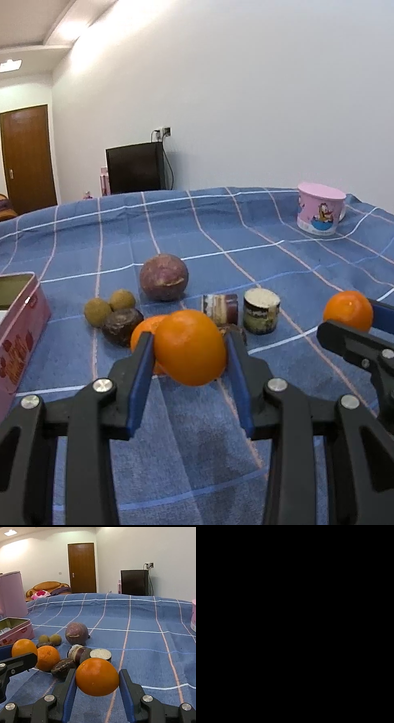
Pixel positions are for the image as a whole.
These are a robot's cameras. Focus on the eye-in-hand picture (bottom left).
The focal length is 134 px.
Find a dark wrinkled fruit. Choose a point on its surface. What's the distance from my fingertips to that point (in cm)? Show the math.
Where the fingertips would meet: pixel (98, 674), depth ≈ 12.9 cm
Dark wrinkled fruit: pixel (62, 664), depth ≈ 18.0 cm
Ahead = object depth - fingertip depth = 18.0 - 12.9 = 5.1 cm
Right of the fingertips ≈ -4.9 cm
Down from the fingertips ≈ 0.1 cm
Straight-line distance = √(ahead² + right² + down²) = √(5.1² + (-4.9)² + 0.1²) = 7.1 cm
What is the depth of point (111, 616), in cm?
43.6
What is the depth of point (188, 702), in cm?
12.3
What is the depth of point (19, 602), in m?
0.509
